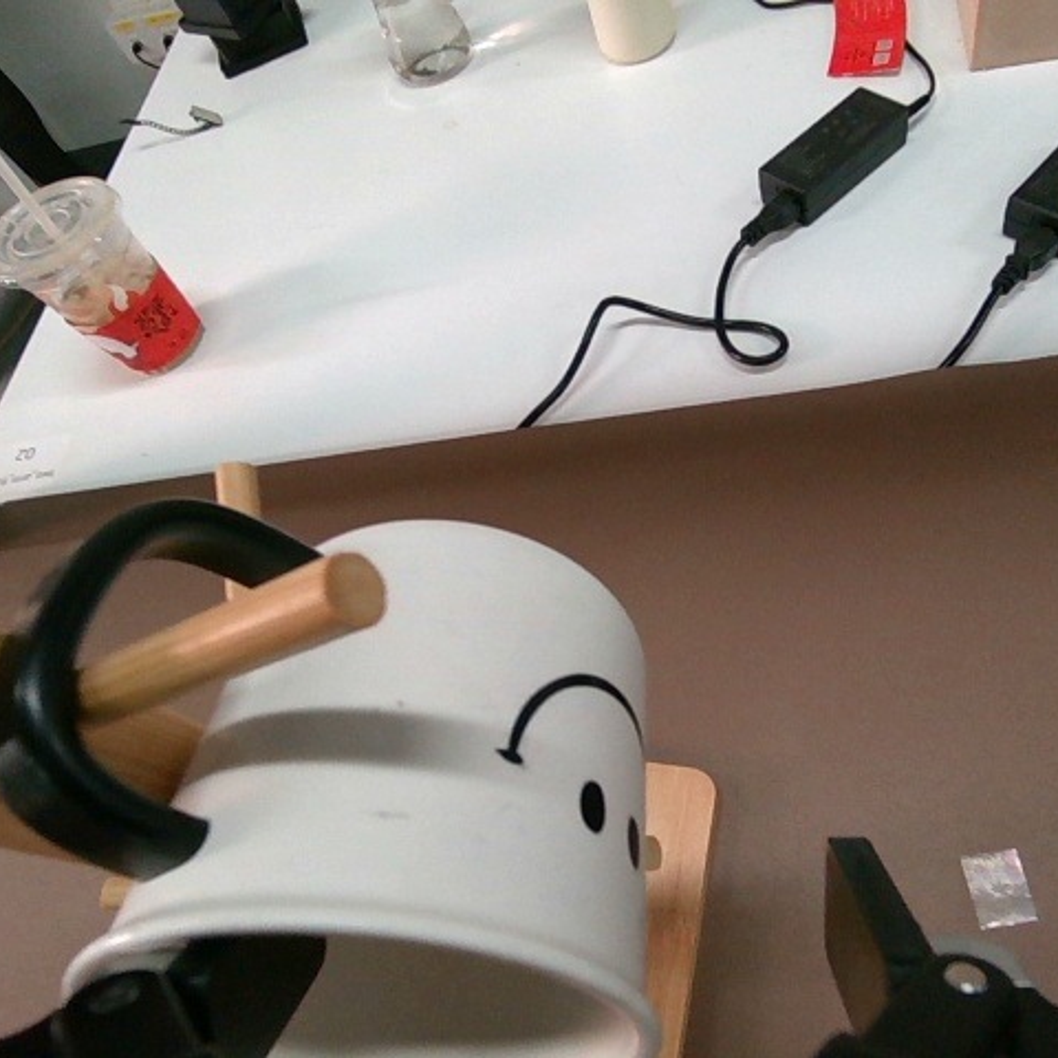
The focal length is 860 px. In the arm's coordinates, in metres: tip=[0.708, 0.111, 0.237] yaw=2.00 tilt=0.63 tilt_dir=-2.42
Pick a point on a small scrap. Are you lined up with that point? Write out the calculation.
Small scrap: pixel (999, 887)
Spot straight below the gripper: (579, 861)
Offset right in the picture ≈ 0.118 m
Offset up in the picture ≈ 0.020 m (measured in the arm's xy plane; from this camera angle, the point appears below the landing spot)
Picture right, in the arm's axes = (cos(yaw), sin(yaw)) = (cos(2.00), sin(2.00)) = (-0.416, 0.909)
Picture up, in the arm's axes = (-sin(yaw), cos(yaw)) = (-0.909, -0.416)
Move = offset right · picture right + offset up · picture up = 0.118 · (-0.416, 0.909) + 0.020 · (-0.909, -0.416) = (-0.067, 0.099) m
New position = tip + move = (0.708, 0.111) + (-0.067, 0.099) = (0.641, 0.210) m
Length of the move = √((-0.067)² + 0.099²) = 0.120 m
Lined up (within 0.02 m)? 0.120 ≥ 0.02, so no
